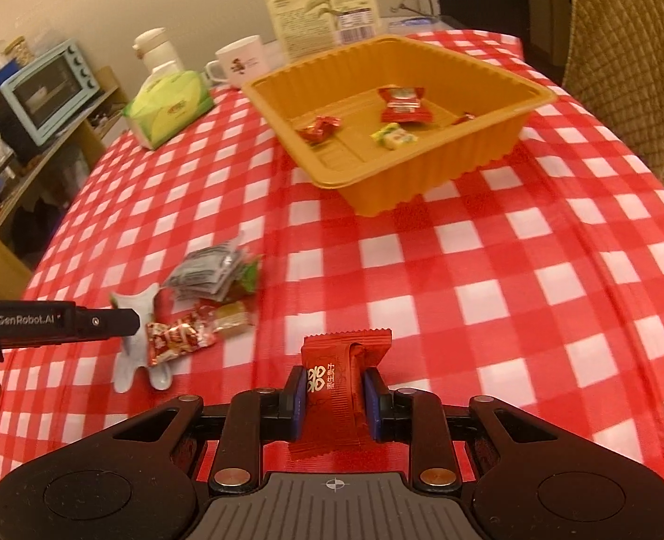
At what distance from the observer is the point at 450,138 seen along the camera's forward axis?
0.207 metres

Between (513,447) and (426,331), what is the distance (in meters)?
0.141

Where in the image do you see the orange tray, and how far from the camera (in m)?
(434, 173), 0.254 m

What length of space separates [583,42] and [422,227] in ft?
2.737

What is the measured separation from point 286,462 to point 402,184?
0.653ft

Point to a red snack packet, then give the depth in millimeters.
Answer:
(340, 380), 129 millimeters

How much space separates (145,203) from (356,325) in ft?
1.097

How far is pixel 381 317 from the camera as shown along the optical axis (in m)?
0.213

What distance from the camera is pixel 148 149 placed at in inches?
20.91

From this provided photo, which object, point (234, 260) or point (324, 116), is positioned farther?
point (324, 116)

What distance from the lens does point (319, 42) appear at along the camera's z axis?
1.785 ft

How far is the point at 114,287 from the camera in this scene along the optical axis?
1.022ft

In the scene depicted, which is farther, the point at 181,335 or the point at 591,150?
the point at 591,150

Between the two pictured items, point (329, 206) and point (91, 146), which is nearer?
point (329, 206)

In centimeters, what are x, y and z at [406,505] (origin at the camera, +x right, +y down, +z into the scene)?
(1.2, 3.9, 4.8)

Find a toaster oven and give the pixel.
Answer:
(44,91)

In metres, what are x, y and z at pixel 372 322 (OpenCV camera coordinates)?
(0.025, 0.032, 0.213)

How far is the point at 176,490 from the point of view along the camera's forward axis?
4.8 cm

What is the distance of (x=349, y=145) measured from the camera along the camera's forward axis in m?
0.341

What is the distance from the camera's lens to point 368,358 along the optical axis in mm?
144
